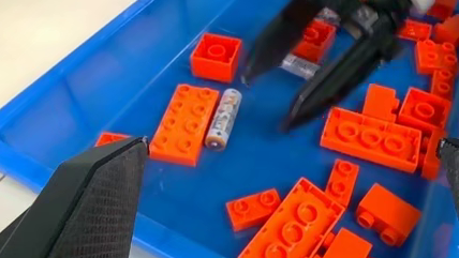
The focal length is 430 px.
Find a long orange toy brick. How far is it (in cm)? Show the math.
Pixel: (280, 252)
Edge pixels: (269, 219), (315, 252)
Size in the image = sqrt((315 - 269)^2 + (252 - 219)^2) = 57 px
Physical size: about 2.9 cm
Depth = focal length * physical size / size in the image = 430 * 2.9 / 57 = 21.9 cm
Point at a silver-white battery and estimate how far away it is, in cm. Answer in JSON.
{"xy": [227, 109], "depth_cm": 27.3}
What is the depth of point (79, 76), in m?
0.243
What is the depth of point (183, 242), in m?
0.174
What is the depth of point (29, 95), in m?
0.221
